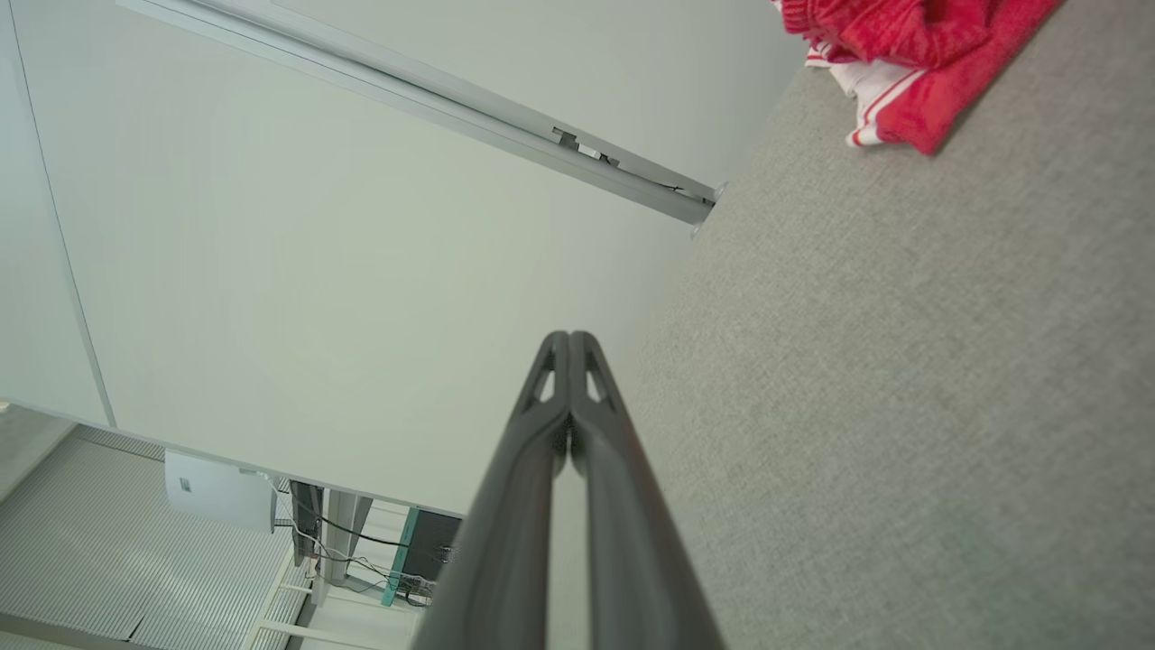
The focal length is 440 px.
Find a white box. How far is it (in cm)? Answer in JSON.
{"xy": [221, 491], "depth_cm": 110.7}
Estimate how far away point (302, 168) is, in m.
0.653
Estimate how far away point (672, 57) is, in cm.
56.5
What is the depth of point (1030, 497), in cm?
11.6
